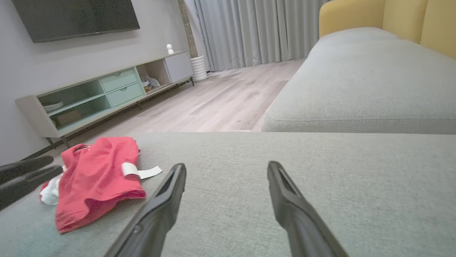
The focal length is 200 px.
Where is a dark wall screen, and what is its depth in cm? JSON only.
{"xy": [73, 9], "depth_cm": 183.1}
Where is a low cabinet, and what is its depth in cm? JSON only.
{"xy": [105, 96], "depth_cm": 195.8}
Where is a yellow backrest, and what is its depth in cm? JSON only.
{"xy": [431, 21], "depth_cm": 91.6}
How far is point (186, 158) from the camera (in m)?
0.342
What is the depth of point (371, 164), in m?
0.230
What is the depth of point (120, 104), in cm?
208.9
